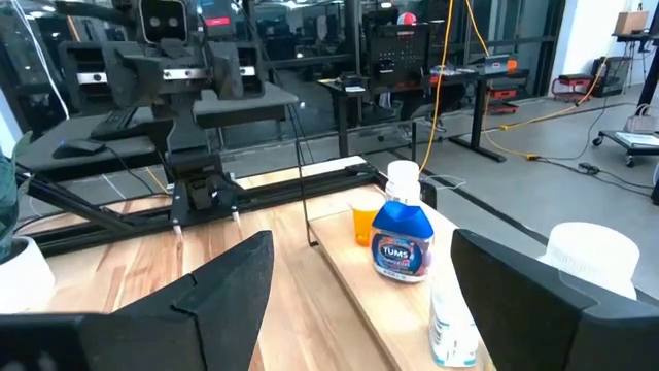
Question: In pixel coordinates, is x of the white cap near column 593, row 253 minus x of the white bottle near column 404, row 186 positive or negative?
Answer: positive

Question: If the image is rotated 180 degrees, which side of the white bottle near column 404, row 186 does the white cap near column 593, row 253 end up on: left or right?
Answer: left

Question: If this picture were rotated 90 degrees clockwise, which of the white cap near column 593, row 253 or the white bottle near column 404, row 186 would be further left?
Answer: the white cap

